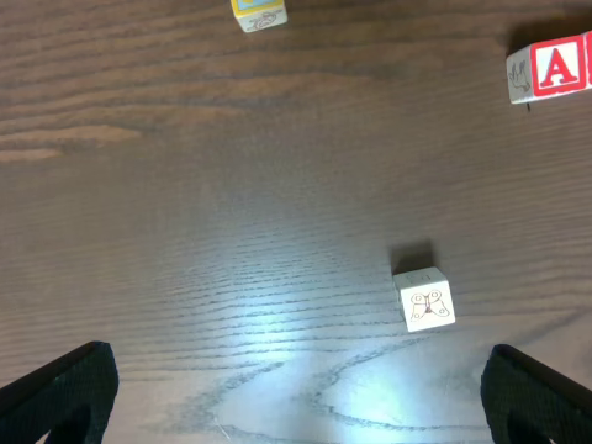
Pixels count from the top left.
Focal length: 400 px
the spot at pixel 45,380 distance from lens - 72 millimeters
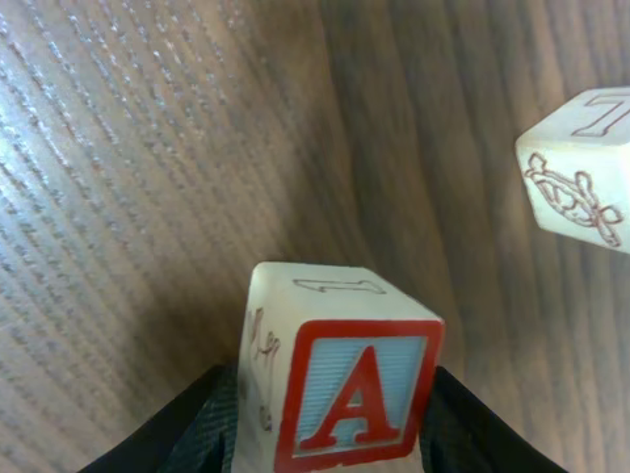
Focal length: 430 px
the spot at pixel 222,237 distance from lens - 91 millimeters
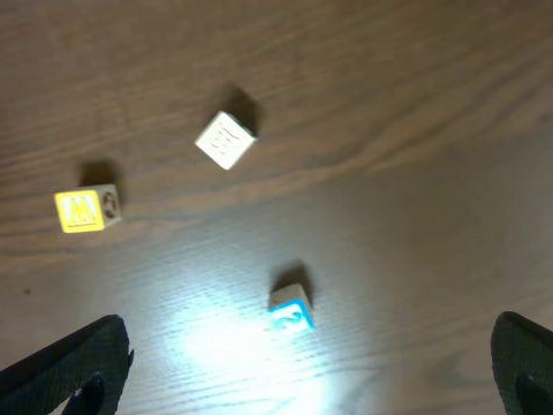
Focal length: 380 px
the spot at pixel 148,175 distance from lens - 307 millimeters
